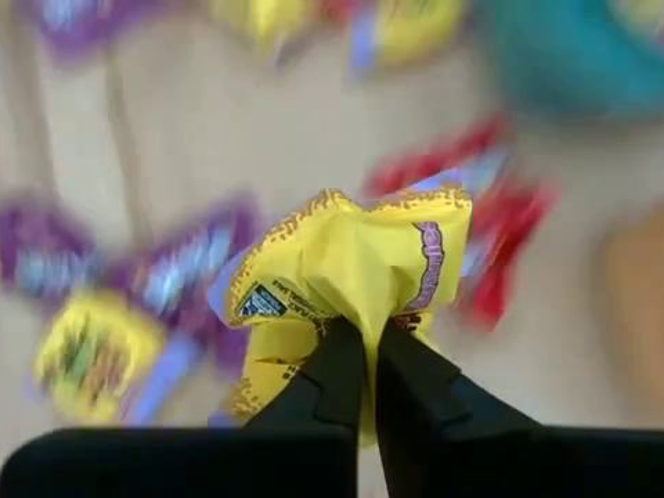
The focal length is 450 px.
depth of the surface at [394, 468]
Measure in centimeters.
Approximately 7.7 centimeters.
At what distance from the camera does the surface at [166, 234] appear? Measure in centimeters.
Approximately 24.8 centimeters.
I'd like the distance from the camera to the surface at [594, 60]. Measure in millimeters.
Approximately 261 millimeters.
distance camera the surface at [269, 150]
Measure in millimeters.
Approximately 256 millimeters.
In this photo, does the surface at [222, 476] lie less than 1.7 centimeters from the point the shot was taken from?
No.
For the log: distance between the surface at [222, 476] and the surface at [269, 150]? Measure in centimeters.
Approximately 23.5 centimeters.
